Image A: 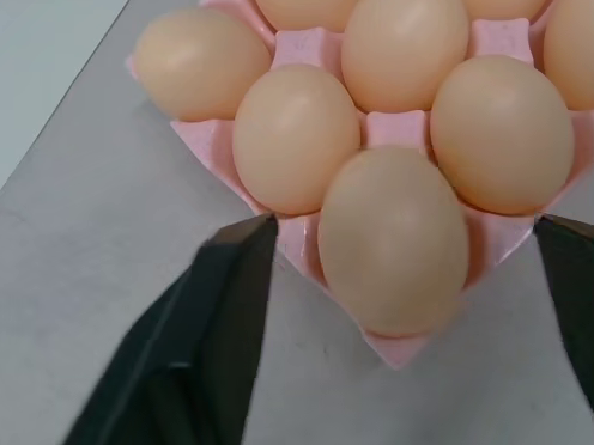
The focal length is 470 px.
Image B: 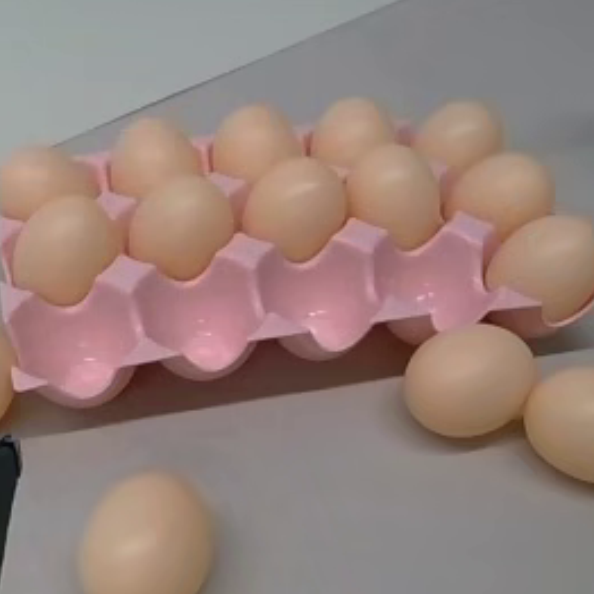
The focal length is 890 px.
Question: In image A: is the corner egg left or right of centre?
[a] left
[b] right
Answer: b

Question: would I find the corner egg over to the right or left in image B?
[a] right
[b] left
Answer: a

